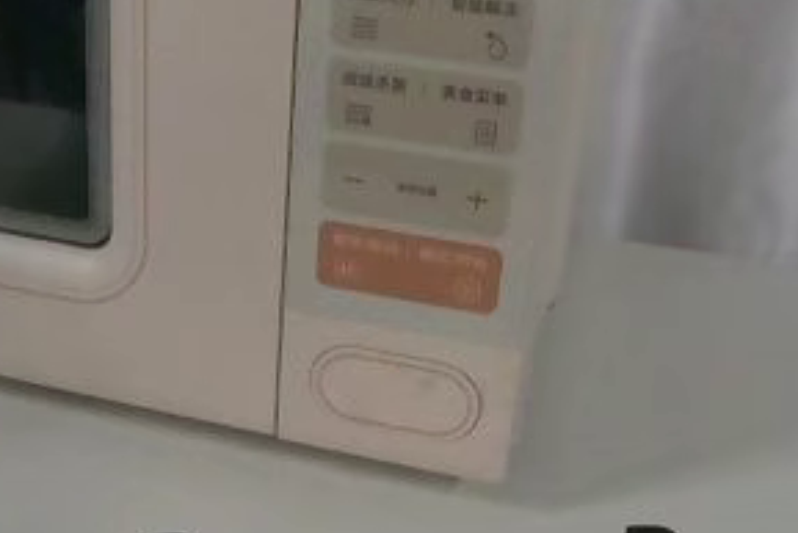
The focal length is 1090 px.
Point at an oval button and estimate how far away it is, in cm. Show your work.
Location: (404, 388)
Edges: (310, 378), (481, 407)
Size in pixels = sqrt((481 - 310)**2 + (407 - 378)**2) = 173 px
Physical size ~ 5.8 cm
Depth = focal length * physical size / size in pixels = 1090 * 5.8 / 173 = 36.5 cm
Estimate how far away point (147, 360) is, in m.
0.381
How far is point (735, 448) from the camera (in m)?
0.423
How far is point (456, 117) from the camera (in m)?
0.321
